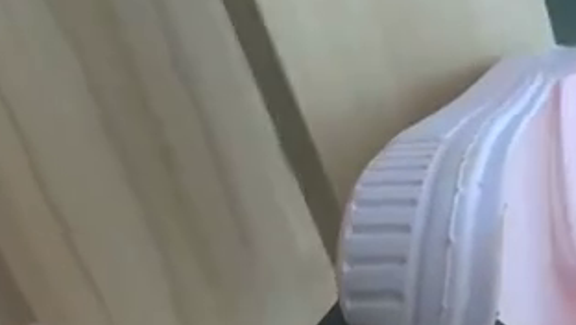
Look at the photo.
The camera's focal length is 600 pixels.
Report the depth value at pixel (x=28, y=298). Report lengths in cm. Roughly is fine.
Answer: 25 centimeters, roughly.
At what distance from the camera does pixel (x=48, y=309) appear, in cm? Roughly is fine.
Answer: Maybe 26 centimeters.
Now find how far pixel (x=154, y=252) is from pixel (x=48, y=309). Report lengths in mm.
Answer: They're about 55 millimeters apart.
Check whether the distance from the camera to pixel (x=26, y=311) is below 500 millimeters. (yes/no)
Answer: Yes.
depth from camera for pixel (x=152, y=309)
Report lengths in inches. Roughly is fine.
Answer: It's 11 inches away.
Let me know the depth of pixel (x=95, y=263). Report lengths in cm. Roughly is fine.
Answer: I'd estimate 28 centimeters.
